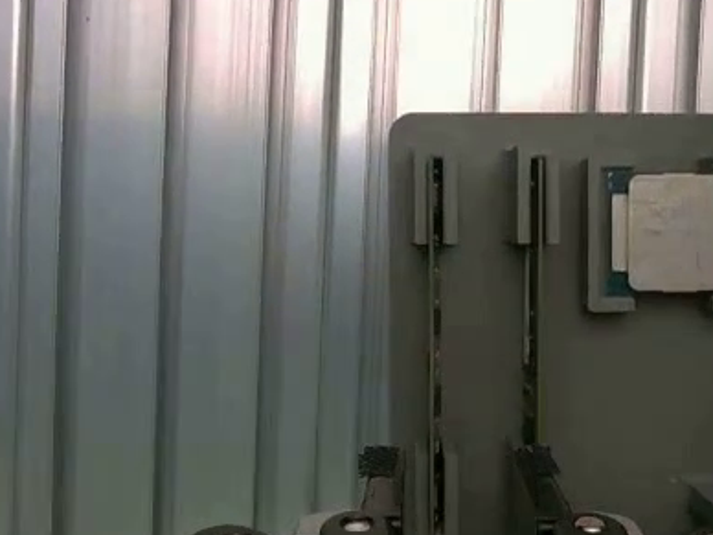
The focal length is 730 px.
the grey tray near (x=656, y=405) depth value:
271 millimeters.
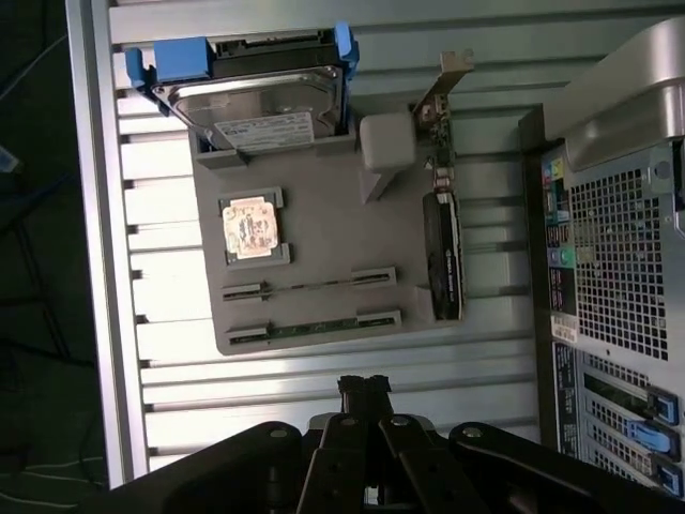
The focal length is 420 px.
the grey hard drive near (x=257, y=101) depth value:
237 millimeters.
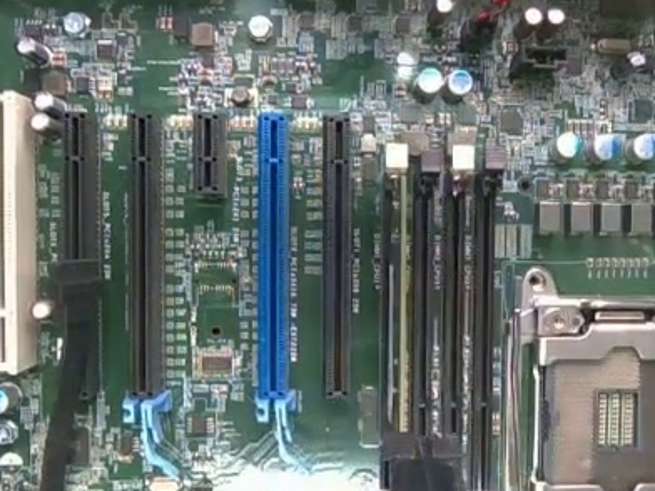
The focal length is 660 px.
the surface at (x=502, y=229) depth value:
218 millimeters.
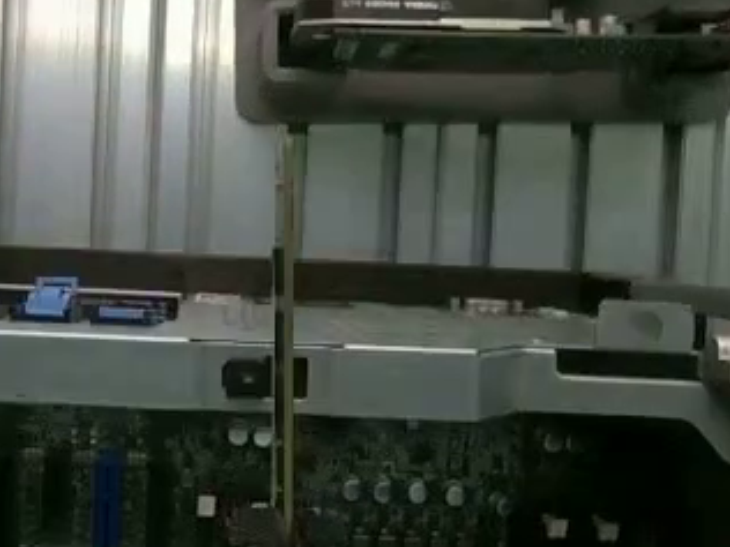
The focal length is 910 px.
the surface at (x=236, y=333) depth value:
225 millimeters.
